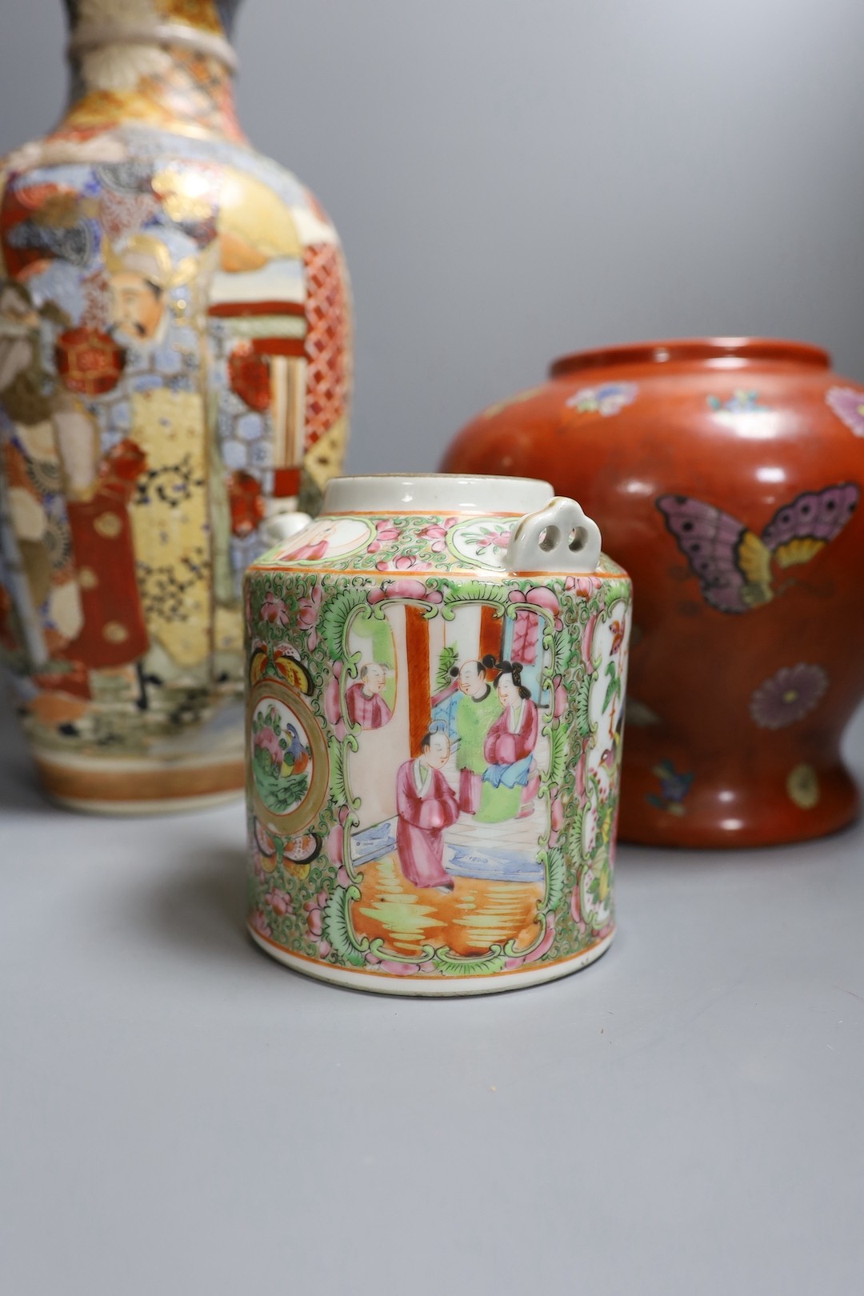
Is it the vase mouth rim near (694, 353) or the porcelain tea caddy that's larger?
porcelain tea caddy
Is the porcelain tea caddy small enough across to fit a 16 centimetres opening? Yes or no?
yes
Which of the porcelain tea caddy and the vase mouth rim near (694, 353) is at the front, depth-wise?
porcelain tea caddy
